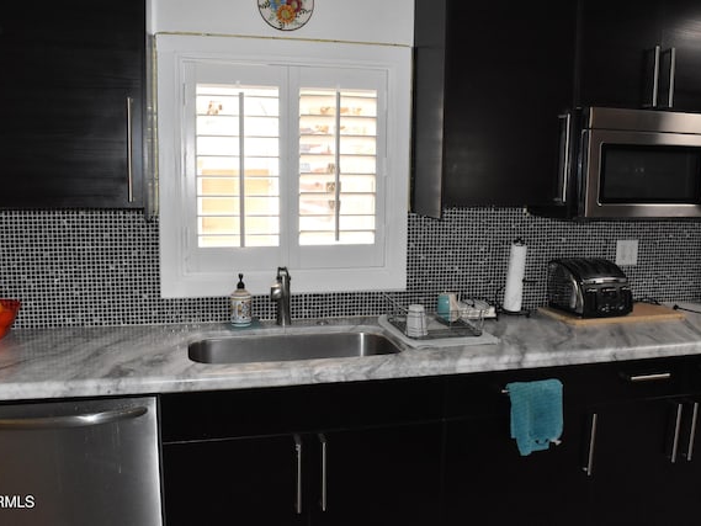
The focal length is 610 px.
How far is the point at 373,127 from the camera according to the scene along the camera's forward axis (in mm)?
2352

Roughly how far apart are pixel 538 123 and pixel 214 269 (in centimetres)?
131

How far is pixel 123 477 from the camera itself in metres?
1.69

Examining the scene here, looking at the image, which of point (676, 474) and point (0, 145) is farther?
point (676, 474)

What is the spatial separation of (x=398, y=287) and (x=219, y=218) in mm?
766

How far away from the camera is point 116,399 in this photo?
168cm

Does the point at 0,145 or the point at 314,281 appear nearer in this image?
the point at 0,145

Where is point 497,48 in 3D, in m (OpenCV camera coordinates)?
(0.51, -0.75, 2.12)

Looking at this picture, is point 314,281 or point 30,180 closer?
point 30,180

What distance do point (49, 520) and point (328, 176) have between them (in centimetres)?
144

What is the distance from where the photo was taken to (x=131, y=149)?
185 cm

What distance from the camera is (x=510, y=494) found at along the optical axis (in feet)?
6.58

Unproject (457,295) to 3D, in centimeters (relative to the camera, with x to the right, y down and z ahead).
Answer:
(45, 13, 253)

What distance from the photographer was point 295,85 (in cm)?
226

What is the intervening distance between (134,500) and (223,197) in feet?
3.50

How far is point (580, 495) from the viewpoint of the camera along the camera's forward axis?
6.81 feet

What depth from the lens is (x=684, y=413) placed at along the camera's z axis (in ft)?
6.96

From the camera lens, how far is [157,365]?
5.85 ft

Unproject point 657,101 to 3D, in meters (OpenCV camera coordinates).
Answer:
(1.13, -0.60, 2.25)

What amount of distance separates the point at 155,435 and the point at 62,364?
36 cm

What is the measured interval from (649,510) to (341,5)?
7.04 ft
